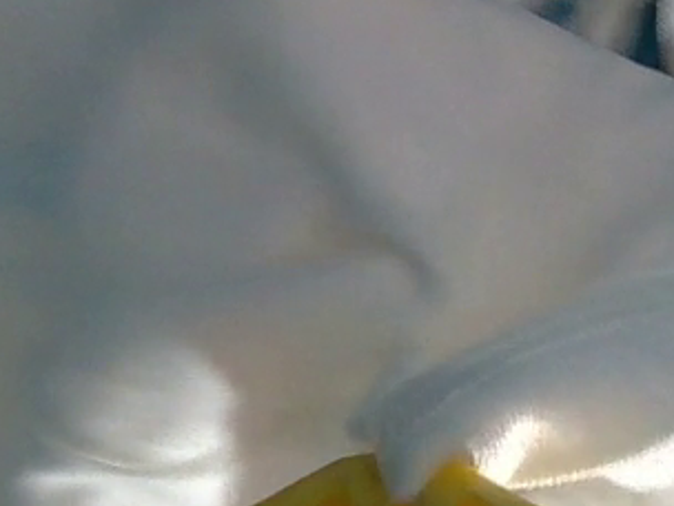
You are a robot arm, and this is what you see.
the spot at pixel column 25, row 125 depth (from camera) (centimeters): 21.7
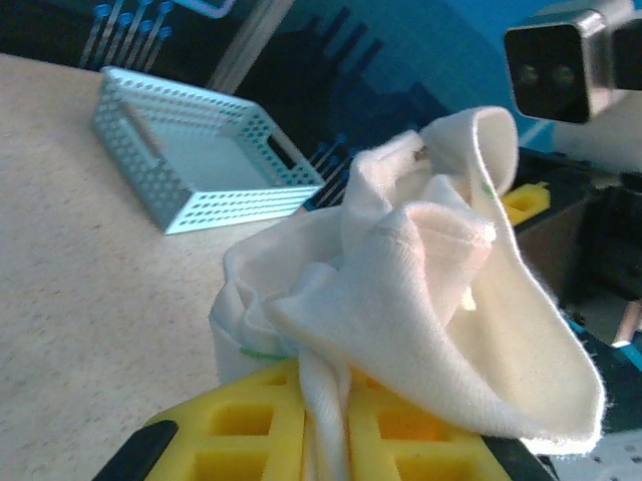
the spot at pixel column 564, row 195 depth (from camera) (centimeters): 15.1
